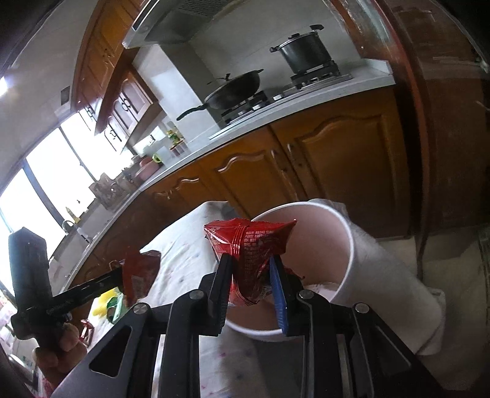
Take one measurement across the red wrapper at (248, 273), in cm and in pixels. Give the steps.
Physical span ≈ 5.9 cm
Endpoints: (248, 305), (250, 220)
Span in pixels = √((250 - 248)² + (305 - 220)²) = 85 px
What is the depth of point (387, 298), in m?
0.27
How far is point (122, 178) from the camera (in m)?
1.67
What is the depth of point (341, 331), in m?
0.06
